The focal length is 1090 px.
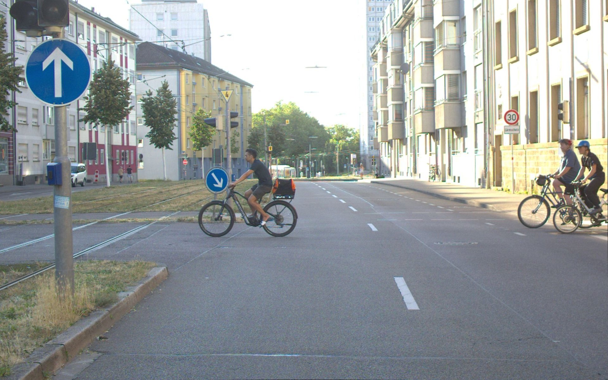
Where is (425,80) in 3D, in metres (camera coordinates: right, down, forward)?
(7.70, -6.52, 67.73)

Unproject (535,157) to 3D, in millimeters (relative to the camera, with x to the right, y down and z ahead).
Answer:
(8778, -1054, 40850)

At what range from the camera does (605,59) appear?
31.7 m

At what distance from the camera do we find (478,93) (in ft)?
174

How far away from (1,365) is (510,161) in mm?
41497

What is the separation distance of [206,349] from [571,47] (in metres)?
29.2

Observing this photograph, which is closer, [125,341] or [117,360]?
[117,360]

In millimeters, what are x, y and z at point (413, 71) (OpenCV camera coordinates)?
(8106, -8319, 79047)

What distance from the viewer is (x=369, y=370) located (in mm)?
7966

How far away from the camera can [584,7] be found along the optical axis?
34030 mm

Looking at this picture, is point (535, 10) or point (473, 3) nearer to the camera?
point (535, 10)

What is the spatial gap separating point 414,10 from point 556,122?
39.4 m

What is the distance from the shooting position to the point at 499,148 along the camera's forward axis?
47700 mm

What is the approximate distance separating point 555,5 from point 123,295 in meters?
30.3

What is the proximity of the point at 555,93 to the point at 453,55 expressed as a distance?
724 inches

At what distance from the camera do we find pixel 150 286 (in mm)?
11912

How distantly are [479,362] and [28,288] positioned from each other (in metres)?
5.75

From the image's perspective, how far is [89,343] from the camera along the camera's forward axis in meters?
8.71

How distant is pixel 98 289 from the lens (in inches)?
461

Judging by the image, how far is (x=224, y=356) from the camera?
8364 mm

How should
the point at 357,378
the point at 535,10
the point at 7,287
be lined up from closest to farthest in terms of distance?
1. the point at 357,378
2. the point at 7,287
3. the point at 535,10

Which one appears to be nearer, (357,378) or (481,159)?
(357,378)

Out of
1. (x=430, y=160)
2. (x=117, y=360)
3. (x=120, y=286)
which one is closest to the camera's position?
(x=117, y=360)
